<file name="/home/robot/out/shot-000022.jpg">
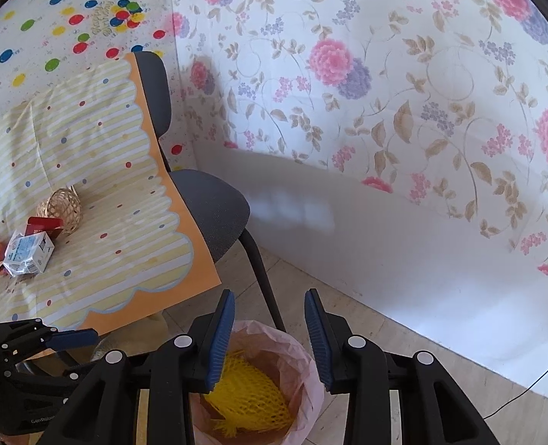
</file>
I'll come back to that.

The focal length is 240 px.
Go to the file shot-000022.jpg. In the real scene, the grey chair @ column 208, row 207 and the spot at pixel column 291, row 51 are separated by 41.9 cm, point to point.
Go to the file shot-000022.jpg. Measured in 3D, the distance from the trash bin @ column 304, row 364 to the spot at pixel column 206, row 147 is 81.6 cm.
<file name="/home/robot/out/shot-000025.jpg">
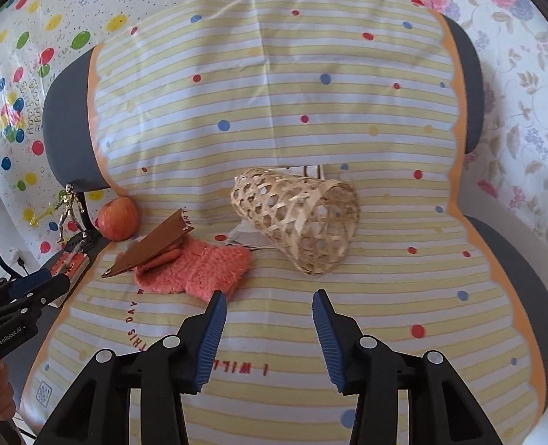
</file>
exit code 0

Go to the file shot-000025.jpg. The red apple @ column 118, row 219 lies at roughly 30.9 cm from the camera.
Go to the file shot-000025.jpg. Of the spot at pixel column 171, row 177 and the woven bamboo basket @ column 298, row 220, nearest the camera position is the woven bamboo basket @ column 298, row 220.
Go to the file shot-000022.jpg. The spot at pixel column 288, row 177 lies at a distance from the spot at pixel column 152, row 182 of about 37.2 cm.
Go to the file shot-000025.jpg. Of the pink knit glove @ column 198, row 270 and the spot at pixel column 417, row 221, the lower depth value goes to the pink knit glove @ column 198, row 270.
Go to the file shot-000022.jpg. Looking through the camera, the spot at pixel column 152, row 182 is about 49.3 cm away.
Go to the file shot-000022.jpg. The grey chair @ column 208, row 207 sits 35.6 cm from the camera.
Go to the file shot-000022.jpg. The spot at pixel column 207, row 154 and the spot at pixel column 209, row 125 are 13.1 cm apart.
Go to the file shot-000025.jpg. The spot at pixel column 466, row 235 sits 25.3 cm from the camera.
